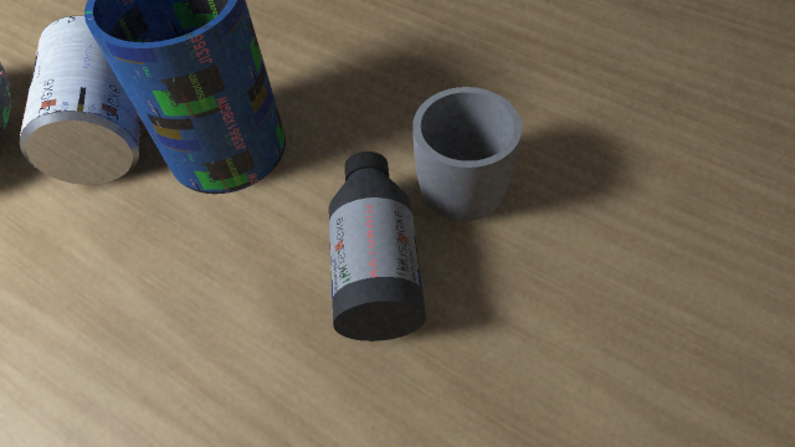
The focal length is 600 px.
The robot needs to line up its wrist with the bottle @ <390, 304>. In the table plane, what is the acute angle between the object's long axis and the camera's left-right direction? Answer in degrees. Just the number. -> 84
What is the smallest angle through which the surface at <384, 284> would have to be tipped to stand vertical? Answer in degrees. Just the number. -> 79
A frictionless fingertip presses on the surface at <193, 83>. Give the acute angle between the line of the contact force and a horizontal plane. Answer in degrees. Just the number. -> 0
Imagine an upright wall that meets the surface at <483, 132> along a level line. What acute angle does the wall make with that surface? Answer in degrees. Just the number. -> 3
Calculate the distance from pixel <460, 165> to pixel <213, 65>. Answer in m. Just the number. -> 0.157
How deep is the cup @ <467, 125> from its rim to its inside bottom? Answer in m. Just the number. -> 0.060
